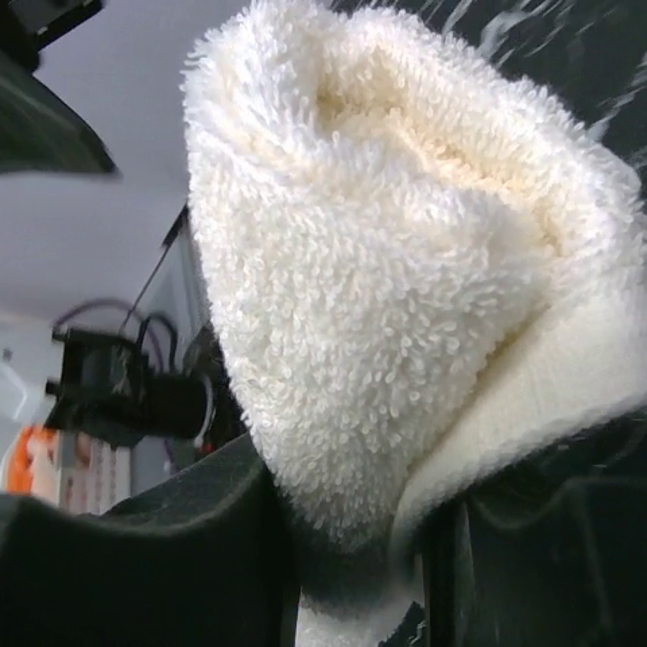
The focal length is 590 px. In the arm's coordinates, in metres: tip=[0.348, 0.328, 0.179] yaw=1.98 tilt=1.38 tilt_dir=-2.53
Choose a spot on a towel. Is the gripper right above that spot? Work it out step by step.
Towel: at (446, 324)
Where the gripper would land: (645, 470)
Offset right in the picture ≈ 0.060 m (measured parallel to the ground, though from here the point appears left of the landing spot)
Offset up in the picture ≈ -0.012 m (measured parallel to the ground, though from here the point appears above the landing spot)
Picture right, in the arm's axes = (cos(yaw), sin(yaw)) = (cos(1.98), sin(1.98)) = (-0.398, 0.917)
Picture up, in the arm's axes = (-sin(yaw), cos(yaw)) = (-0.917, -0.398)
Move = offset right · picture right + offset up · picture up = 0.060 · (-0.398, 0.917) + (-0.012) · (-0.917, -0.398) = (-0.013, 0.060) m
Target = tip + move = (0.348, 0.328) + (-0.013, 0.060) = (0.335, 0.388) m
Distance to move = √((-0.013)² + 0.060²) = 0.061 m
Lined up (within 0.02 m)? 0.061 ≥ 0.02, so no
